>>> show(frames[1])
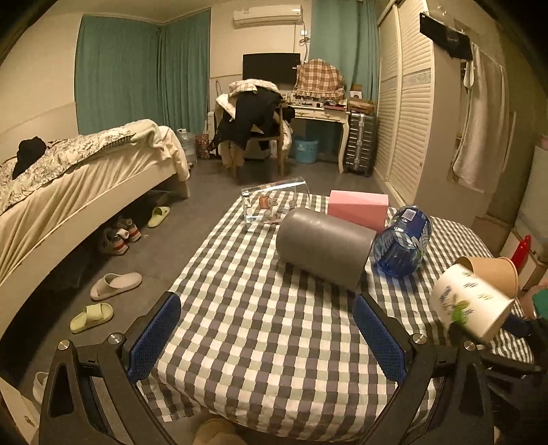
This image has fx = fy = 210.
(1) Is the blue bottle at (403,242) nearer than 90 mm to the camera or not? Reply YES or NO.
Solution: NO
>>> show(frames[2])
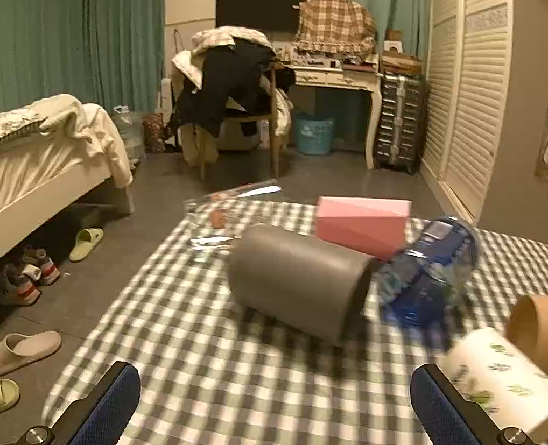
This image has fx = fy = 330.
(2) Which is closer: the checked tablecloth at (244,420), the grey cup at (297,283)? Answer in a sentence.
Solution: It's the checked tablecloth.
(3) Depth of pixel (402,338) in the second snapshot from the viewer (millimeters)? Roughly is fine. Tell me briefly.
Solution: 241 mm, roughly.
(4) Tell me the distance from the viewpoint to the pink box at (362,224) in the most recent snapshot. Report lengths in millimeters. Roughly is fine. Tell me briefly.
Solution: Around 327 mm.
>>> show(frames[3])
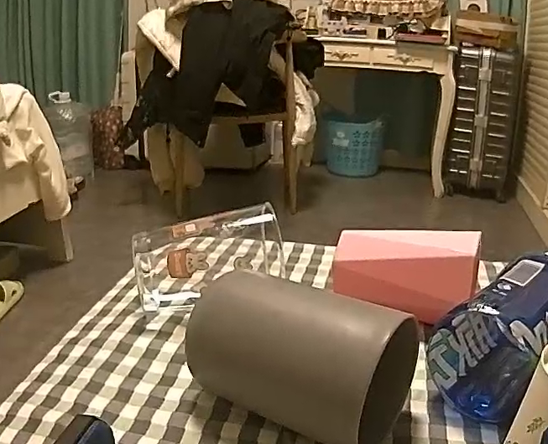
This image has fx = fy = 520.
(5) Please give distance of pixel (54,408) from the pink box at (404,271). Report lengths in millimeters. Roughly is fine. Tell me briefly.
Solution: 229 mm or so.
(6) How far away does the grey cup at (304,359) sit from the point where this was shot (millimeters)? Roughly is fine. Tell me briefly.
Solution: Roughly 212 mm.
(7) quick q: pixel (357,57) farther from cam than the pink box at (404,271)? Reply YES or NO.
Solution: YES
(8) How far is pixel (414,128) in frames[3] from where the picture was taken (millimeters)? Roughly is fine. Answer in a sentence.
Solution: It's about 2570 mm away.
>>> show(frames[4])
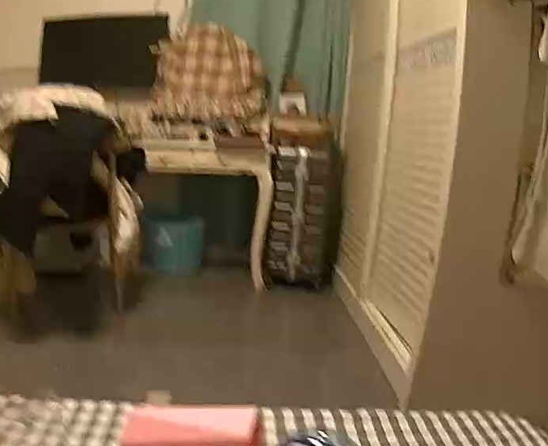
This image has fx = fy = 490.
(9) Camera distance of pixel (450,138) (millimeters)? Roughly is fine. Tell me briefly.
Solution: Estimated at 1238 mm.
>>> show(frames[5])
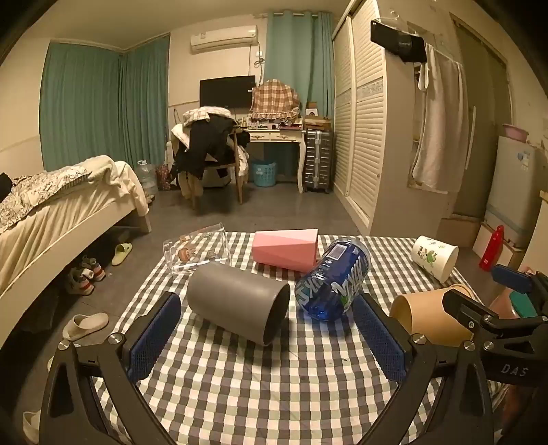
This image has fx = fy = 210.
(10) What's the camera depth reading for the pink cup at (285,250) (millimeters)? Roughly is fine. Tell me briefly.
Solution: Estimated at 304 mm.
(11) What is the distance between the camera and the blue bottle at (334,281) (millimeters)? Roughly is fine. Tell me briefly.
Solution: Somewhere near 210 mm.
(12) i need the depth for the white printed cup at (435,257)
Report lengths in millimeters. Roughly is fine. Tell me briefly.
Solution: Estimated at 271 mm.
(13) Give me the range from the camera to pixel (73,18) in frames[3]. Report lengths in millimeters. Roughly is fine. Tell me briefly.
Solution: About 3064 mm from the camera.
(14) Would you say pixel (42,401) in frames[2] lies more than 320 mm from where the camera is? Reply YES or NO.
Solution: YES
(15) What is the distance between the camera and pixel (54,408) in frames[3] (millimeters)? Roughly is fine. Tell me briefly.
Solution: Somewhere near 250 mm.
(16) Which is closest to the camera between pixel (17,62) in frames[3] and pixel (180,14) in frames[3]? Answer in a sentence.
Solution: Pixel (180,14) in frames[3] is closer.
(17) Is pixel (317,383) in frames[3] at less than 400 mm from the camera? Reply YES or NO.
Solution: YES
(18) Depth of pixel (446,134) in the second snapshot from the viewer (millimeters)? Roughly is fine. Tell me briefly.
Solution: Close to 1786 mm.
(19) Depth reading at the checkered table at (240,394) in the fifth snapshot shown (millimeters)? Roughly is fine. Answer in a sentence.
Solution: It's roughly 154 mm from the lens.
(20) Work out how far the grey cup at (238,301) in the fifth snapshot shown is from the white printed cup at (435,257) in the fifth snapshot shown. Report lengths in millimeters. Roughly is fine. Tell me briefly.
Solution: roughly 323 mm
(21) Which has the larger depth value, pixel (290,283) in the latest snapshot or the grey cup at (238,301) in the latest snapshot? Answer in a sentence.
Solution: Pixel (290,283) in the latest snapshot is farther.
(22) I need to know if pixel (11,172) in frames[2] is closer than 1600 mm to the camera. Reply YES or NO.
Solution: YES
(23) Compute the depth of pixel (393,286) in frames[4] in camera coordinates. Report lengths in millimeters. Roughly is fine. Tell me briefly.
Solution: Roughly 1786 mm from the viewpoint.
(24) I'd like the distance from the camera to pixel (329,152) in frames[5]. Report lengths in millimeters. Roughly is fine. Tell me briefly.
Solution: 2091 mm, roughly.
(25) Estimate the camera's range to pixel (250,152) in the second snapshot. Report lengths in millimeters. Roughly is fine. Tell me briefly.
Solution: 2563 mm or so.
